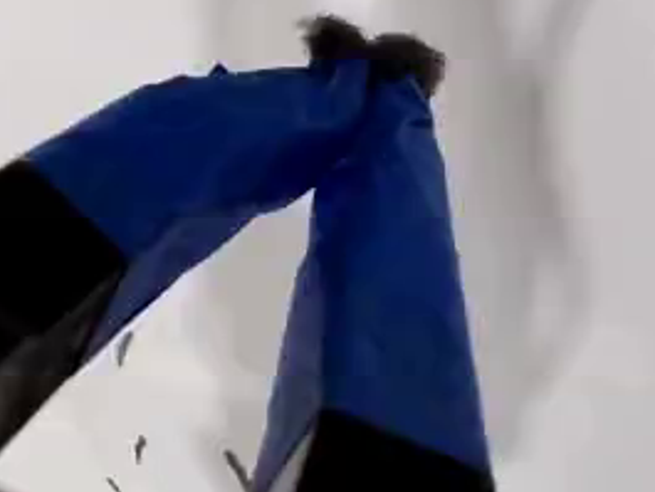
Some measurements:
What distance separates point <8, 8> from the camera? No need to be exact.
0.23 metres.
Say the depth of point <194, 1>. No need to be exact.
0.22 metres.
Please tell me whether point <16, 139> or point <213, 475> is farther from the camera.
Point <213, 475>.
